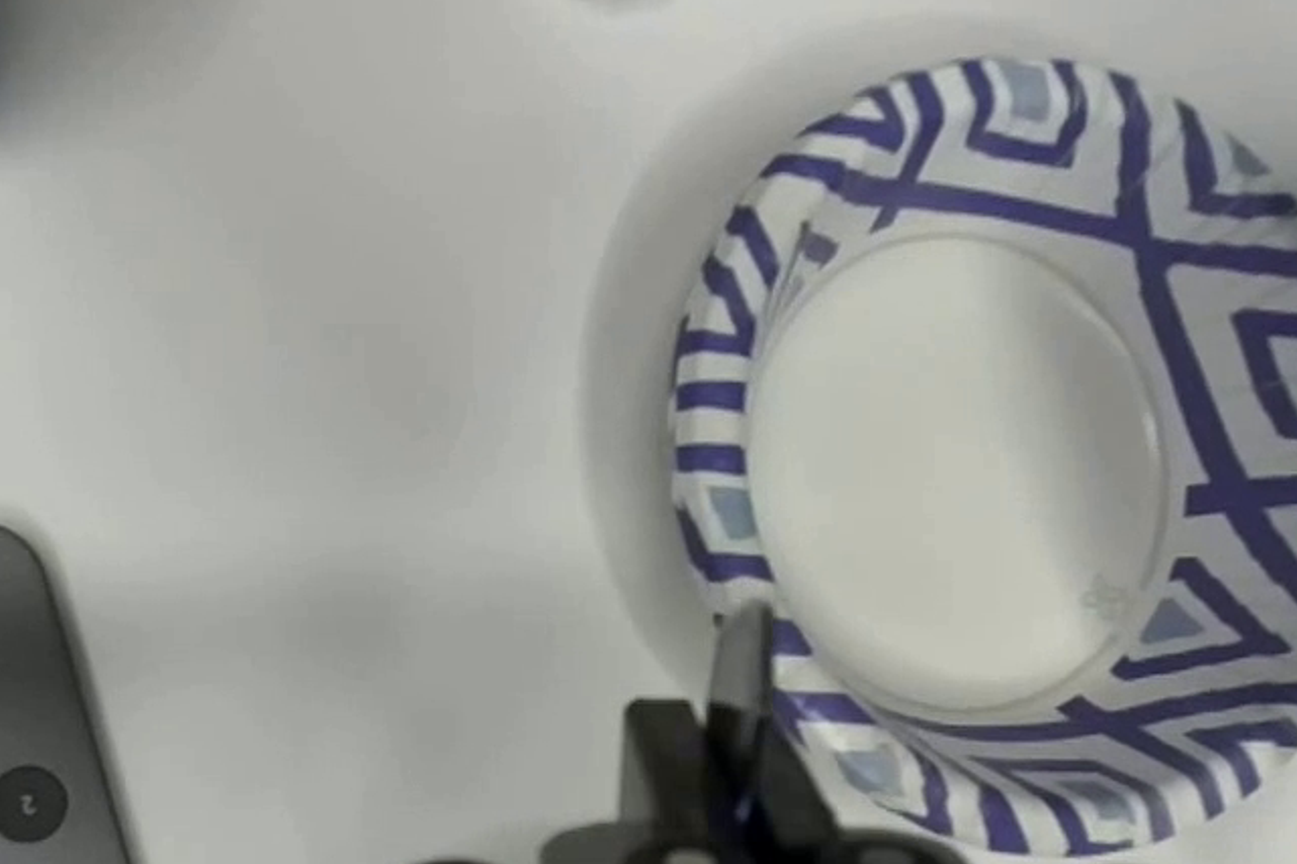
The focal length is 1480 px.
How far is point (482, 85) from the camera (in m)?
0.29
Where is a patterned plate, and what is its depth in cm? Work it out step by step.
Pixel: (1041, 158)
Edge pixels: (831, 116), (1244, 796)
Span in pixels = sqrt((1244 - 831)^2 + (796 - 116)^2) = 796 px
True span ≈ 14.7 cm
Depth = focal length * true span / span in pixels = 1480 * 14.7 / 796 = 27.3 cm
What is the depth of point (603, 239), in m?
0.29
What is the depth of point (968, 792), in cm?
26.2
